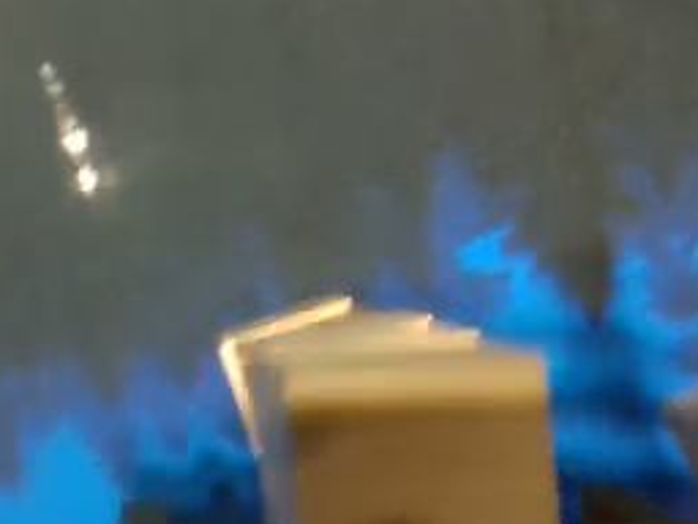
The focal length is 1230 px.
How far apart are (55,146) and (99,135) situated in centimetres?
1.7

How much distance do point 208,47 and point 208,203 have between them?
6.0 cm

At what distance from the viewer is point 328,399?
0.796ft

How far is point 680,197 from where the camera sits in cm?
50.4

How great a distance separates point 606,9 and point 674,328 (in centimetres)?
12.6

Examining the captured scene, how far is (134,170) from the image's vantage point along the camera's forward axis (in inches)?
18.50

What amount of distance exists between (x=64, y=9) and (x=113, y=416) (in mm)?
159

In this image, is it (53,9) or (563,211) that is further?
(563,211)

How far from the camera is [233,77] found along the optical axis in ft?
1.56

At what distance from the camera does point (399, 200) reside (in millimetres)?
487

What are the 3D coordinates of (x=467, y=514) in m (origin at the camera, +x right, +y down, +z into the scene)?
(0.022, 0.049, 0.247)

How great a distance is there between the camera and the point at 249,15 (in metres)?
0.47

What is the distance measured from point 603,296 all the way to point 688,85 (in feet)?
0.29

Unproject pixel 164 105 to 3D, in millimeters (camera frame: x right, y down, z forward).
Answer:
(-71, -61, 471)

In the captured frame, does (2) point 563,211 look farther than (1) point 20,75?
Yes

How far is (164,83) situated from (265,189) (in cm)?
5.7

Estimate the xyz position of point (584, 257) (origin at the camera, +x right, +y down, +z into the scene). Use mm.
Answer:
(90, -2, 499)

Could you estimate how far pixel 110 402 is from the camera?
1.546 feet

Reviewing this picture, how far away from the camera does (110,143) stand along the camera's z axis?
1.535ft

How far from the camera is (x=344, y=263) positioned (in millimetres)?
484
